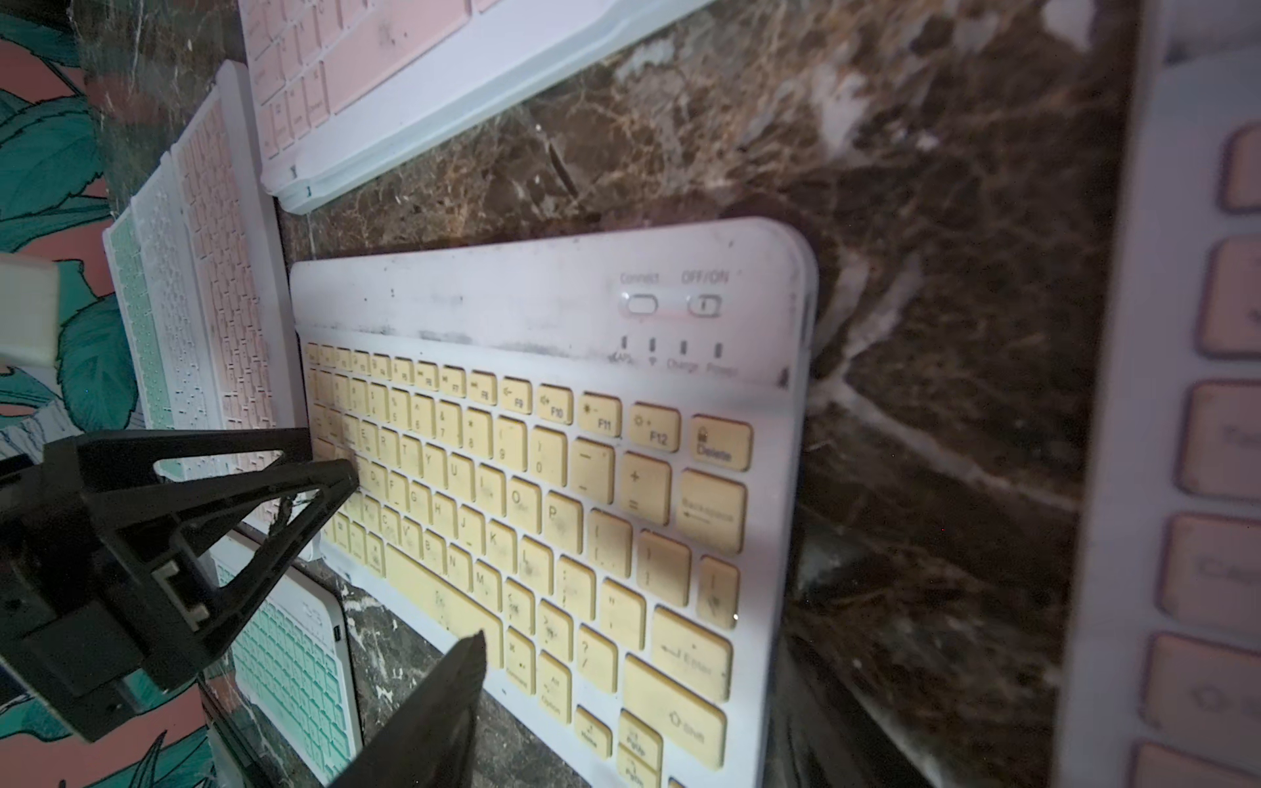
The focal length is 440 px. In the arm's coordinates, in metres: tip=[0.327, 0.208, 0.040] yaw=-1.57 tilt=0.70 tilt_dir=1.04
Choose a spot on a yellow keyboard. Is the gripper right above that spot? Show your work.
Yellow keyboard: pixel (567, 510)
Where the gripper would land: (663, 622)
Error right in the picture ≈ -0.031 m
Error up in the picture ≈ 0.019 m
Picture right, in the arm's axes = (cos(yaw), sin(yaw)) = (cos(-1.57), sin(-1.57)) = (0.001, -1.000)
Picture up, in the arm's axes = (-sin(yaw), cos(yaw)) = (1.000, 0.001)
Move = error right · picture right + error up · picture up = -0.031 · (0.001, -1.000) + 0.019 · (1.000, 0.001) = (0.019, 0.031) m
Target = tip + move = (0.327, 0.208) + (0.019, 0.031) = (0.346, 0.239) m
Length of the move = √(0.019² + 0.031²) = 0.036 m
Lined up (within 0.02 m)? 0.036 ≥ 0.02, so no
